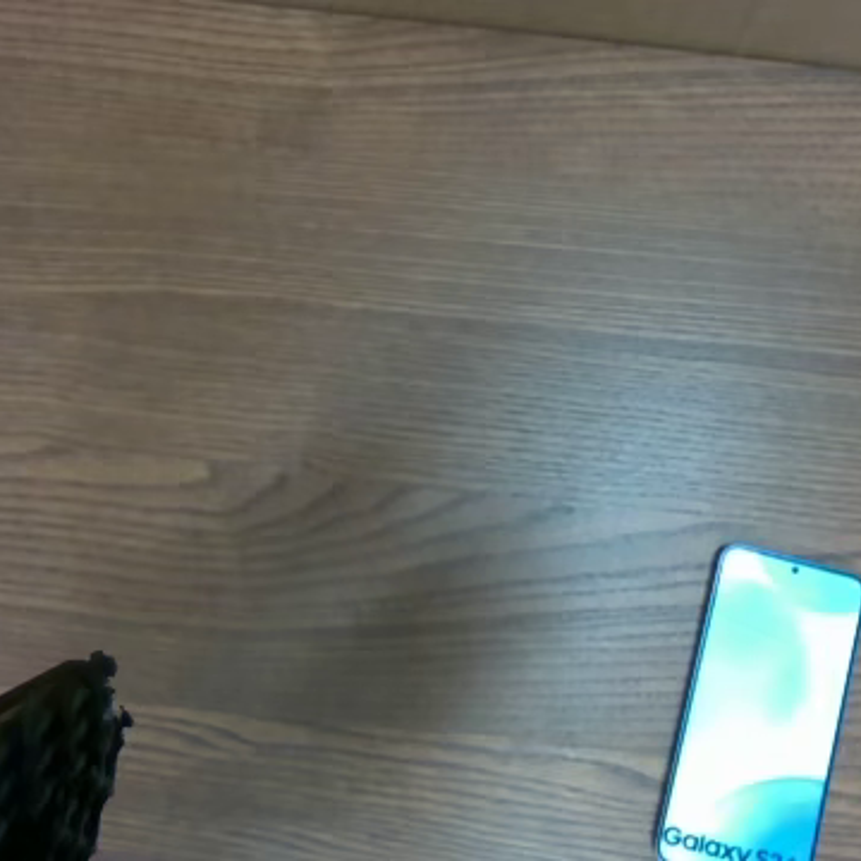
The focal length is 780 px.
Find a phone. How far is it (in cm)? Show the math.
Position in the image: (759, 733)
Opposite edges: (687, 699), (839, 732)
Size in the image = √((839 − 687)² + (732 − 699)²) = 156 px
Physical size ≈ 7.6 cm
Depth = focal length × physical size ÷ size in the image = 780 × 7.6 ÷ 156 = 38.0 cm
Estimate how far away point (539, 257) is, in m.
0.412
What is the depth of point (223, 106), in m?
0.420
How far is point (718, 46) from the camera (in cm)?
42.3
